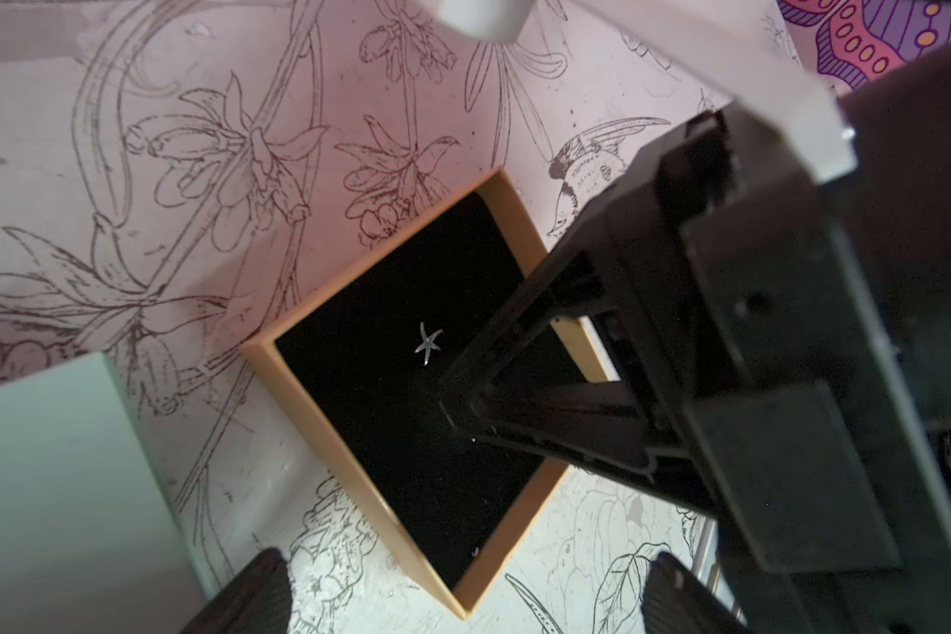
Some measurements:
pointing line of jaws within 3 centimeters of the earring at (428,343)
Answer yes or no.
Yes.
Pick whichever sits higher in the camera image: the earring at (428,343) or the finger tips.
The earring at (428,343).
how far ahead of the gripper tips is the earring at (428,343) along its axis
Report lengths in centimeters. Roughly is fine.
7 centimeters.
